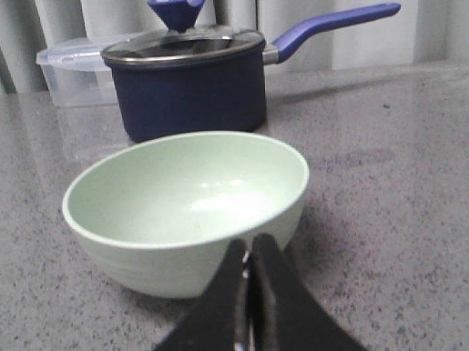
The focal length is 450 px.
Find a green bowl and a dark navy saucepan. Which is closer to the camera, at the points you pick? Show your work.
Green bowl: pixel (156, 213), depth ~ 30.2 cm
Dark navy saucepan: pixel (187, 77), depth ~ 41.1 cm
Comparison: 30.2 < 41.1
Closer to the camera: green bowl
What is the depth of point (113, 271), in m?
0.213
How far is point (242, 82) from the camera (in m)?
0.439
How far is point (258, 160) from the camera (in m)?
0.301
